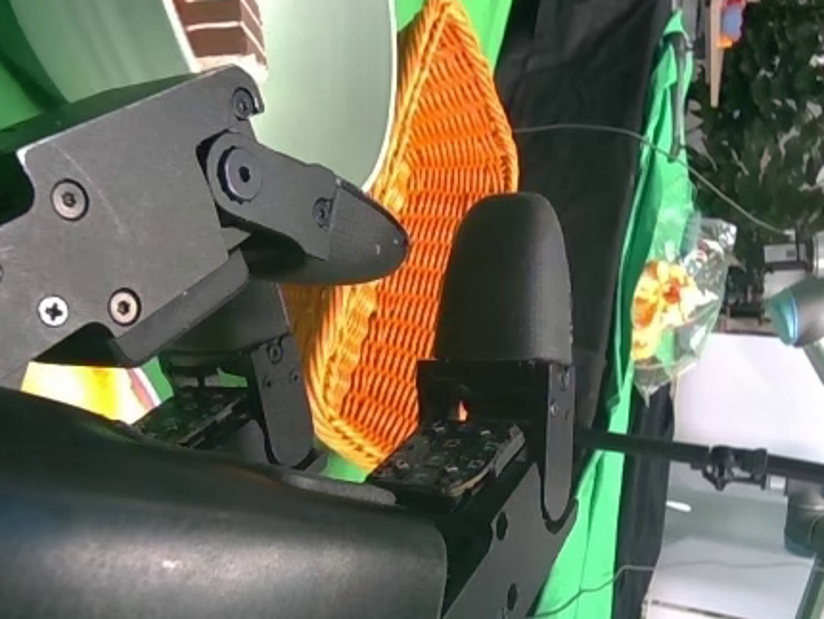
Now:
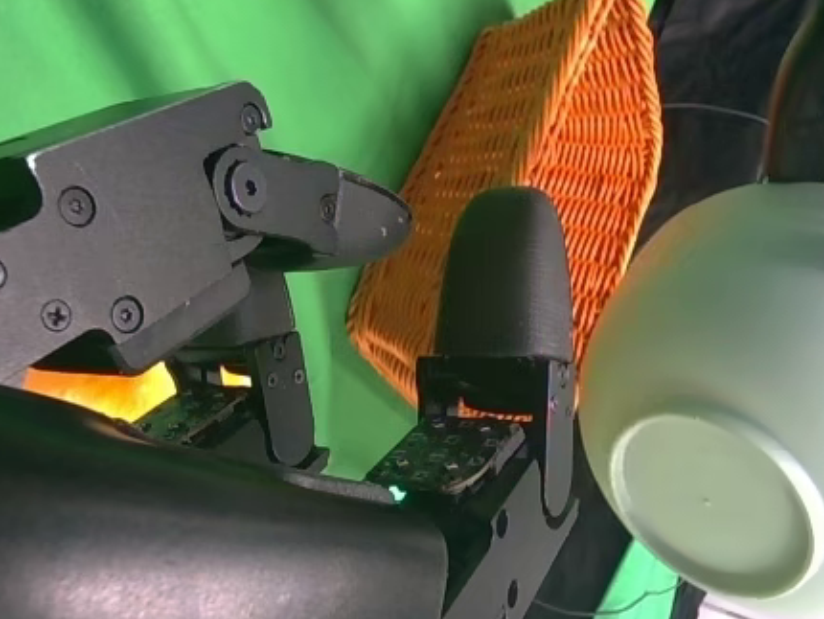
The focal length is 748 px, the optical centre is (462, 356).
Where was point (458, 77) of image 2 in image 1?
hidden
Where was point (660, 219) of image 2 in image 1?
hidden
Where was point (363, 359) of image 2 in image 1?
hidden
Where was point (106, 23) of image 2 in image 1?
out of view
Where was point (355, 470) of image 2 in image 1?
hidden
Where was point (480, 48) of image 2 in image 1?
hidden
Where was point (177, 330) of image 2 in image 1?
on the gripper
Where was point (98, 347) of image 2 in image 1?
on the gripper
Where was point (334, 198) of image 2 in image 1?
on the gripper
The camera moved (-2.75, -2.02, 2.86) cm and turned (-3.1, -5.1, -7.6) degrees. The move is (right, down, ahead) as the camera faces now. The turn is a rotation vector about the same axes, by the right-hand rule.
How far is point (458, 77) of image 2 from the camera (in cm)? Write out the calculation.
Same point in image 1: hidden, so can't triangulate
Depth ≈ 43.8 cm
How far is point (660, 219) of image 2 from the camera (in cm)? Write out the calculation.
Same point in image 1: hidden, so can't triangulate
Depth ≈ 99.6 cm
